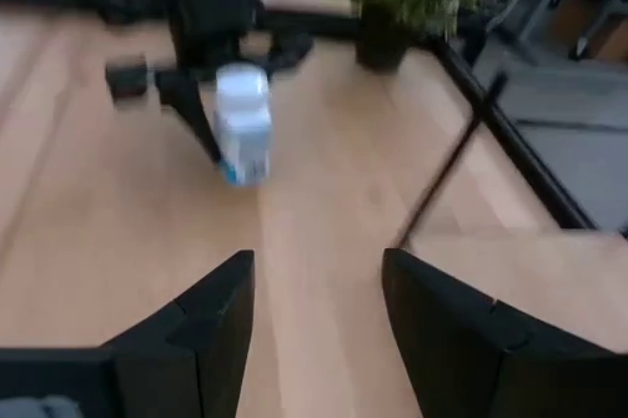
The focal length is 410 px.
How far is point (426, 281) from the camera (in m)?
0.084
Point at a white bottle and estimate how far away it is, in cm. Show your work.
Location: (242, 117)
Edge pixels: (214, 124), (271, 124)
Size in the image = 271 - 214 = 57 px
Actual size ~ 4.5 cm
Depth = focal length * actual size / size in the image = 410 * 4.5 / 57 = 32.4 cm
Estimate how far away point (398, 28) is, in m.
0.500
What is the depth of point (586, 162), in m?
2.013
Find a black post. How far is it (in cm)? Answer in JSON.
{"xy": [500, 80], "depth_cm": 21.0}
